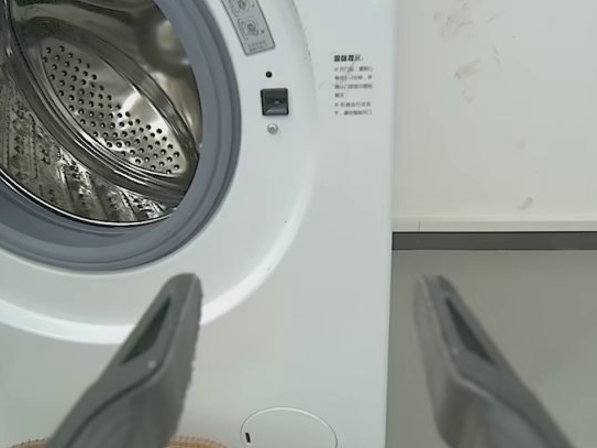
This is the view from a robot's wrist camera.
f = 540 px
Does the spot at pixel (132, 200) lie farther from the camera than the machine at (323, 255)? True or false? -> True.
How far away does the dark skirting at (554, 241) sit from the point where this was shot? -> About 1113 mm.
